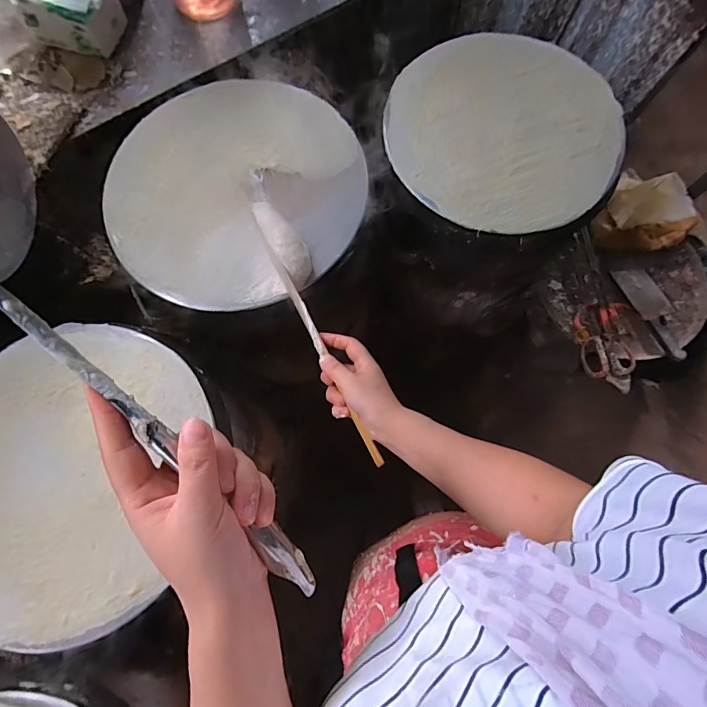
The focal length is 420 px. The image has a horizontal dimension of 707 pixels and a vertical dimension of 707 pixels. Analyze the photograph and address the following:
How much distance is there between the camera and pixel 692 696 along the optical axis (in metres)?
0.156

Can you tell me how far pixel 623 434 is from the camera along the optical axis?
1.323 m

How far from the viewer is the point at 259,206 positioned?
1.734ft

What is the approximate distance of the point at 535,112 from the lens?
644 millimetres

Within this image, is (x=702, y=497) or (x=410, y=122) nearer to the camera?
(x=702, y=497)

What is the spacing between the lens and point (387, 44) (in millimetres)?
832

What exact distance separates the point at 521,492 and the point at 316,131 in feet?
1.761

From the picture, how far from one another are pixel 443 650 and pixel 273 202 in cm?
53.2

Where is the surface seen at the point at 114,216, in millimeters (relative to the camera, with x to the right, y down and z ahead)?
(-334, -192, 581)

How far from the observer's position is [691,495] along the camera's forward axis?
0.759 feet

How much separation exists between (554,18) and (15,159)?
943 millimetres

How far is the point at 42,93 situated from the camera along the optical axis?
0.625m

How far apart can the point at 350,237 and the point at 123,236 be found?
313 mm

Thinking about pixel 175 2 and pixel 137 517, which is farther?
pixel 175 2

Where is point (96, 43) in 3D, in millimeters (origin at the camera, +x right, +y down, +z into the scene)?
(-382, -462, 618)

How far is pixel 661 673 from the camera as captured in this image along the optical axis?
6.58 inches

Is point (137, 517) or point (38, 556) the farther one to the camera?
point (38, 556)

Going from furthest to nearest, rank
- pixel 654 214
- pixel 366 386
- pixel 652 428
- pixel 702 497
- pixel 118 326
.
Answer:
pixel 652 428 → pixel 654 214 → pixel 118 326 → pixel 366 386 → pixel 702 497

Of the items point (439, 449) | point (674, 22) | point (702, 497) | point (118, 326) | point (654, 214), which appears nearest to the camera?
point (702, 497)

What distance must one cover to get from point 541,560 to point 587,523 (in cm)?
6.0

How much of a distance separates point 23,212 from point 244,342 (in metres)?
0.546

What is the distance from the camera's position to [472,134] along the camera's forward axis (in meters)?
0.642

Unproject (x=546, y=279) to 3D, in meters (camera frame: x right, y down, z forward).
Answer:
(0.484, -0.187, 1.044)
